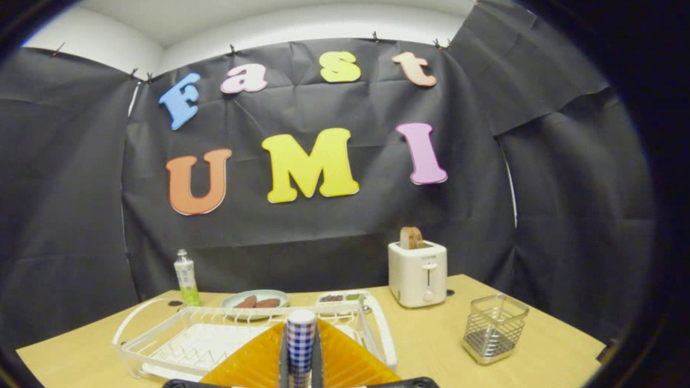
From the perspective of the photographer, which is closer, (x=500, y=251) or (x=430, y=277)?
(x=430, y=277)

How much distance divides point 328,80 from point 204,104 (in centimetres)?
57.3

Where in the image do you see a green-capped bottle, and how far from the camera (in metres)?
[186,277], 0.515 metres

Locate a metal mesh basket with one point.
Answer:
(494,328)

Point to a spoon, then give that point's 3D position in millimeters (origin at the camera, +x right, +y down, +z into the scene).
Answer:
(300, 346), at (-18, 82, 91)

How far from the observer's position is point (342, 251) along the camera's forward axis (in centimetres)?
83.9

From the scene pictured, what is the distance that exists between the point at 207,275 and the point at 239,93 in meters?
0.919

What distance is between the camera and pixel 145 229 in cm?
75.5

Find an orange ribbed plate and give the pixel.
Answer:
(253, 366)

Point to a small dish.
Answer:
[339,298]

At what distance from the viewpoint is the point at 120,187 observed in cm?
74.8

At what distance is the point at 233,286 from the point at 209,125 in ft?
2.571

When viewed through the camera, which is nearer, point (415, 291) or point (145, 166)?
point (415, 291)

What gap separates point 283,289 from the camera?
2.608 feet

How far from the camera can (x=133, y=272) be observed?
2.329 ft

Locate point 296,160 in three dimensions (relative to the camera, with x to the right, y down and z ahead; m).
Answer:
(-0.178, -0.147, 0.893)

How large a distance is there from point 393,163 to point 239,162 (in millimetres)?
597

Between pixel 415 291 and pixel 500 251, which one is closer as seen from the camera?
pixel 415 291

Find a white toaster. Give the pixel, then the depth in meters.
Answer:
(418,271), 0.536 meters

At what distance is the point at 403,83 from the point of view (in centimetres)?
99.7

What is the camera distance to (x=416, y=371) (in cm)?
25.1

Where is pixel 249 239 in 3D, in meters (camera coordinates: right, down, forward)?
(-0.349, 0.186, 0.820)

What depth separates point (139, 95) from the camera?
0.844 metres
